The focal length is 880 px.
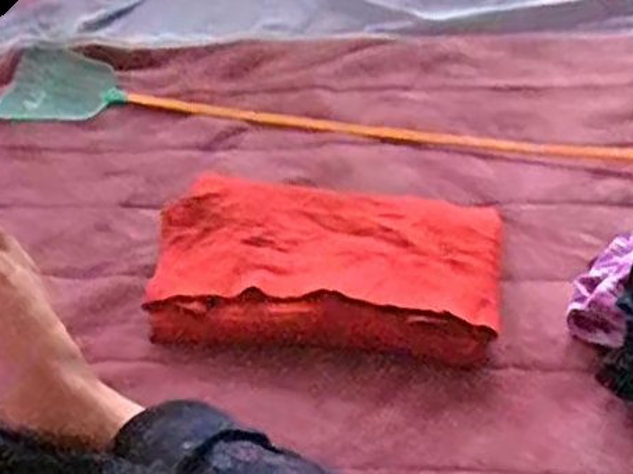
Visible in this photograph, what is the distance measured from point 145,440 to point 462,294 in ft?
1.013

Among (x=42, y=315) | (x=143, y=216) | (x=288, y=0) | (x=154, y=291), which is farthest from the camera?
(x=288, y=0)

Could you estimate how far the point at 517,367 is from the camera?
29.60 inches

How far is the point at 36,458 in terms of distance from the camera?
0.662 meters

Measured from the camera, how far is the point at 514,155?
3.085 ft

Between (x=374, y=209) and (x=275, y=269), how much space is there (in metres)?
0.127

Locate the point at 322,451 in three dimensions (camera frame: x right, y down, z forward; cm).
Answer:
(0.5, 17.3, 70.7)

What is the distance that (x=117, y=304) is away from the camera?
825mm

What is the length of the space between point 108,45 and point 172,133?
0.207 metres

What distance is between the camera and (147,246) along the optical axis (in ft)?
2.865

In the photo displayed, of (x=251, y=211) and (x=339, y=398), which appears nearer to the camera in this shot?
(x=339, y=398)

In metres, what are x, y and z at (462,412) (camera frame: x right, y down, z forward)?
(0.121, 0.145, 0.726)

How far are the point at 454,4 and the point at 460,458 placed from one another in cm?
67.6

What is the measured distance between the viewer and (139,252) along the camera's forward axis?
87.1 centimetres

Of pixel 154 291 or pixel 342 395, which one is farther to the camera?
pixel 154 291

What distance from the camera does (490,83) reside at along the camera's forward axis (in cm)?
102.3

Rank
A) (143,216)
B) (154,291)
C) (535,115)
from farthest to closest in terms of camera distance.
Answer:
(535,115)
(143,216)
(154,291)

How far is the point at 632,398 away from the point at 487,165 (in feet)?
1.062

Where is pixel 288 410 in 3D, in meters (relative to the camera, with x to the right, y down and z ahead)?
(-0.024, 0.145, 0.728)

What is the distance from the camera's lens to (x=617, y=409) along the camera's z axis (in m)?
0.691

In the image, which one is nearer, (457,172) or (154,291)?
(154,291)

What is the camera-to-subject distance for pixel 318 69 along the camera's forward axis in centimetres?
107.2

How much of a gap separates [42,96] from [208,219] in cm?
33.6
